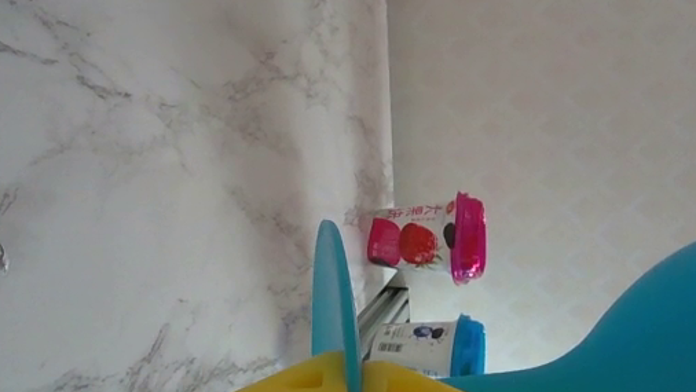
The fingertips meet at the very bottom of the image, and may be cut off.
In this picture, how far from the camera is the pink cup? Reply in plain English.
53.6 cm, roughly.
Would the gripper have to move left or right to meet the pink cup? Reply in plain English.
I'd say right.
